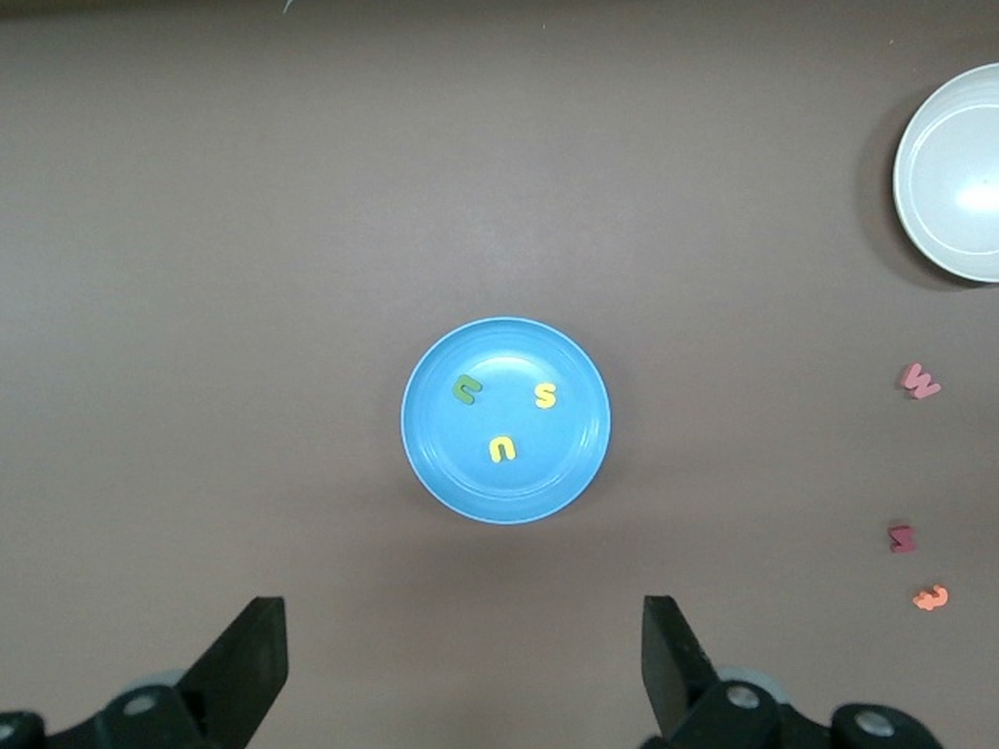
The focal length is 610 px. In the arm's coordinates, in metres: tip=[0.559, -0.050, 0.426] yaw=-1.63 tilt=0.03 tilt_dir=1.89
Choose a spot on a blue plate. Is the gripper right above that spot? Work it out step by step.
Blue plate: pixel (504, 401)
Where the gripper would land: (505, 402)
Offset right in the picture ≈ -0.001 m
Offset up in the picture ≈ 0.001 m
Picture right, in the arm's axes = (cos(yaw), sin(yaw)) = (cos(-1.63), sin(-1.63)) = (-0.059, -0.998)
Picture up, in the arm's axes = (-sin(yaw), cos(yaw)) = (0.998, -0.059)
Move = offset right × picture right + offset up × picture up = -0.001 × (-0.059, -0.998) + 0.001 × (0.998, -0.059) = (0.001, 0.001) m
Goal = tip + move = (0.559, -0.050) + (0.001, 0.001) = (0.560, -0.049) m
Length of the move = √(0.001² + 0.001²) = 0.001 m
Lined up (within 0.02 m)? 0.001 < 0.02, so yes
